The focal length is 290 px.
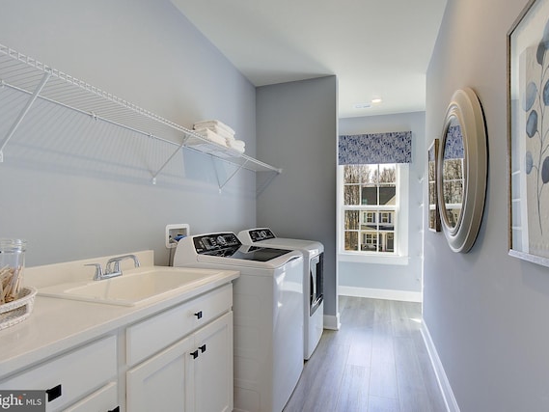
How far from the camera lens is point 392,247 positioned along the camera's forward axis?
14.1 feet

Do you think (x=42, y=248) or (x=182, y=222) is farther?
(x=182, y=222)

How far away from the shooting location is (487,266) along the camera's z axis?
118cm

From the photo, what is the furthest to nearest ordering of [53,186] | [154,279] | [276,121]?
[276,121]
[154,279]
[53,186]

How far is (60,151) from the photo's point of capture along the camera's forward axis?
4.49 feet

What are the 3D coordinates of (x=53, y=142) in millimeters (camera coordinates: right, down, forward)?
(-967, -280, 1341)

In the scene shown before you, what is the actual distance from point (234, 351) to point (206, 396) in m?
0.33

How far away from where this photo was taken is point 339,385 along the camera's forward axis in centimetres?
208

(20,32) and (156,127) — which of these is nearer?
(20,32)

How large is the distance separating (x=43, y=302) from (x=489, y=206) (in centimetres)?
174

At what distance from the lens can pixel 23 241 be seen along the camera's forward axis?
1031mm

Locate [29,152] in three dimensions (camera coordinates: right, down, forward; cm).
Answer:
(-100, -22, 126)

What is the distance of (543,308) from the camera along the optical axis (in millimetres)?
748

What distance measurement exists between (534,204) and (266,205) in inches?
104

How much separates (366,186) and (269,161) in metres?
1.86

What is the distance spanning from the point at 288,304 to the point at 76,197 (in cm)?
132

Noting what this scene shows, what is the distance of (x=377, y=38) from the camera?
2.38m

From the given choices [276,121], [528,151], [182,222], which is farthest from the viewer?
[276,121]

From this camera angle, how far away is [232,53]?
8.73 feet

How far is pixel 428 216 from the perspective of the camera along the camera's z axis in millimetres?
2549

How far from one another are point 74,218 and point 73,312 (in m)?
0.59

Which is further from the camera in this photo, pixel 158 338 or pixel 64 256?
pixel 64 256

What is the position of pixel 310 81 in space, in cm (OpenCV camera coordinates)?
(39, -134, 315)
